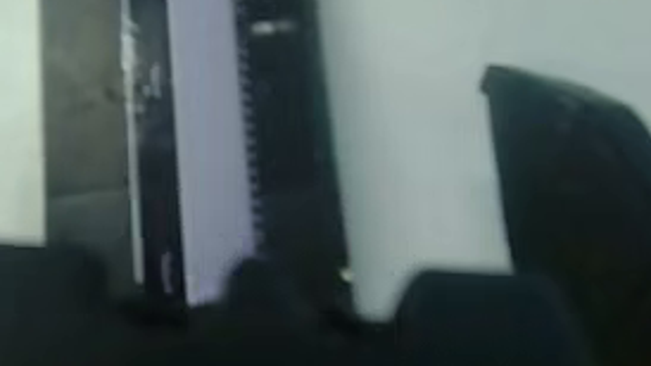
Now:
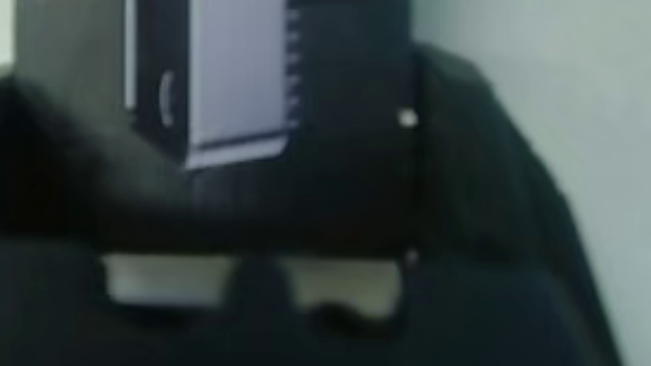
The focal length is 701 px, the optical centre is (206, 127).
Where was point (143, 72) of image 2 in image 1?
moved
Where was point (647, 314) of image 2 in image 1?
out of view
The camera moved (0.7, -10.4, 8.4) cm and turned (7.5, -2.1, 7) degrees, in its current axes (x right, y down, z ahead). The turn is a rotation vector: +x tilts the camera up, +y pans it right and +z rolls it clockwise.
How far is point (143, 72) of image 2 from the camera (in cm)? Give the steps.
Match in image 1: it moved, so can't triangulate
Depth by eye: about 9.3 cm
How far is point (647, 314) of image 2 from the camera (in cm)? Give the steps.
Match in image 1: out of view, so can't triangulate
Depth by eye: about 10.2 cm
